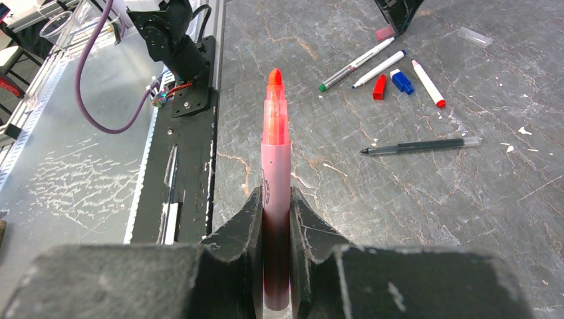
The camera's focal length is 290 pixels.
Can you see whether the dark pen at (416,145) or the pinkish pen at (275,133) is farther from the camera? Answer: That's the dark pen.
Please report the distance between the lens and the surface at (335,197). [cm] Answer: About 31.5cm.
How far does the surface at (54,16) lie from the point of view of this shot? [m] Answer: Roughly 1.037m.
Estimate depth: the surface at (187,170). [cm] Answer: Somewhere near 41.1cm.
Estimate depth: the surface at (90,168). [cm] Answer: Around 48.8cm.
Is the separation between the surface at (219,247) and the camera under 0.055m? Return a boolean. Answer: false
